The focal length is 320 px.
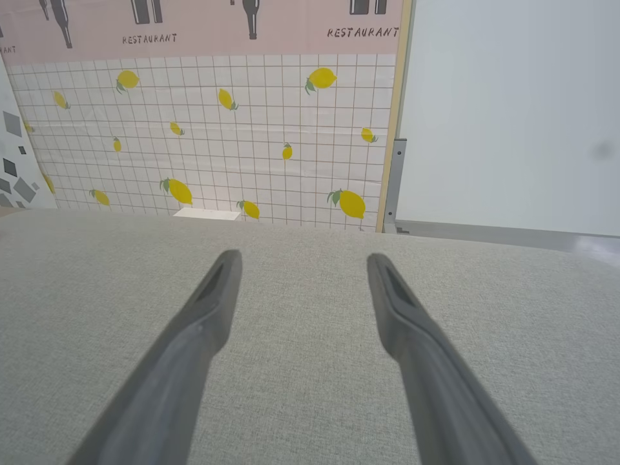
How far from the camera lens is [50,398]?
242 millimetres

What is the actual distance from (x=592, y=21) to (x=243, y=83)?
908mm

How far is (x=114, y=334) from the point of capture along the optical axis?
29.6cm

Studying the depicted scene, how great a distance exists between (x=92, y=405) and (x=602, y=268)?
1.998ft

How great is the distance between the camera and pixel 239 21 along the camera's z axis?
0.81 meters

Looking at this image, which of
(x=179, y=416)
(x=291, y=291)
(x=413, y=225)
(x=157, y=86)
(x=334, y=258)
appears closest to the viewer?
(x=179, y=416)

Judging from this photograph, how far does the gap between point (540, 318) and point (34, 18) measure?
1.40 metres

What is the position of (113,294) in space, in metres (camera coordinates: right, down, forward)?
(-0.219, 0.069, 0.346)

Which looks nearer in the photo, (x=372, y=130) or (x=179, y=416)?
(x=179, y=416)

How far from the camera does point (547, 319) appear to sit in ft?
1.09

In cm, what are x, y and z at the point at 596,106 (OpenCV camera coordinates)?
(78.5, -34.6, 88.5)

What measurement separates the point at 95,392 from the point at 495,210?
115.3 centimetres

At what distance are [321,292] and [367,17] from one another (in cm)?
72.3

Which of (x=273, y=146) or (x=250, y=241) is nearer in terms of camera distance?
(x=250, y=241)

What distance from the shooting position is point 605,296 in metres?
0.38

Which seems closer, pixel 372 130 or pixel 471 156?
pixel 372 130

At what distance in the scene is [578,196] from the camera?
100.8 cm

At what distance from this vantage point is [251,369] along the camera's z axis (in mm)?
269

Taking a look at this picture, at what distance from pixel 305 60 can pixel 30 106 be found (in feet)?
3.18

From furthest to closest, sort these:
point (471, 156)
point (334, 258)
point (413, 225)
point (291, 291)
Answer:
1. point (413, 225)
2. point (471, 156)
3. point (334, 258)
4. point (291, 291)

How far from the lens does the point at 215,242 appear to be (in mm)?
457

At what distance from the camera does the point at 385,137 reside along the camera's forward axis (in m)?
0.88

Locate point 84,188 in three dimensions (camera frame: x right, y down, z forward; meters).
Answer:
(-0.846, -0.167, 1.150)
